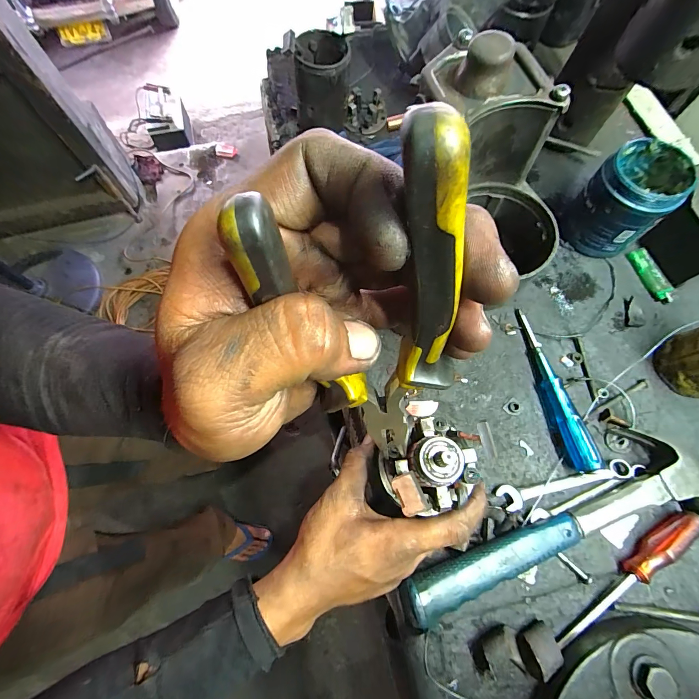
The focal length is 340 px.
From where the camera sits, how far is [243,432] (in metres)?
0.11

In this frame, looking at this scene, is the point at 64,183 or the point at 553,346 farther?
the point at 64,183

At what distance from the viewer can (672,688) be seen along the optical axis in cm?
27.0

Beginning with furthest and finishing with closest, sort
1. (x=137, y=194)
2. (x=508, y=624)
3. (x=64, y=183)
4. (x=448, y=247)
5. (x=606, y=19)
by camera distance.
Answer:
(x=137, y=194), (x=64, y=183), (x=606, y=19), (x=508, y=624), (x=448, y=247)

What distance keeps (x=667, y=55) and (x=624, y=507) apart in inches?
17.33

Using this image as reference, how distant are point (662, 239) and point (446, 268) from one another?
20.56 inches

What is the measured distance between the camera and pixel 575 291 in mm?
449

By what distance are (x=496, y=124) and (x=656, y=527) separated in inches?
16.20

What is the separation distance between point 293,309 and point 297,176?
3.8 cm

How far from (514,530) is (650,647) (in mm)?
131

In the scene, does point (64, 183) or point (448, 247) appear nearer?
point (448, 247)

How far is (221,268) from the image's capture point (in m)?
0.10

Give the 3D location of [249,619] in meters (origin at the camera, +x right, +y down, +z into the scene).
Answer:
(-0.069, 0.184, 0.225)

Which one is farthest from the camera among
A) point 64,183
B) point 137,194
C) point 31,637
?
point 137,194

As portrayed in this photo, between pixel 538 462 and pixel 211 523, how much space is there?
82.9 centimetres

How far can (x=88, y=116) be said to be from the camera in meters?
1.23

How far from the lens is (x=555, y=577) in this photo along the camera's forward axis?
335 mm

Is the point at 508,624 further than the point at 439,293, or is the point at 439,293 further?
the point at 508,624

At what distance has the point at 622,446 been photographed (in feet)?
1.25

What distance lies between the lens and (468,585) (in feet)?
0.98

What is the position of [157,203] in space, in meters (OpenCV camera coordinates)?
(-0.904, -0.682, 1.596)

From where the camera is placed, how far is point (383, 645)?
0.99 metres

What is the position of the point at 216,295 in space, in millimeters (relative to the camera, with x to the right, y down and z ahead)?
(-42, -17, 106)
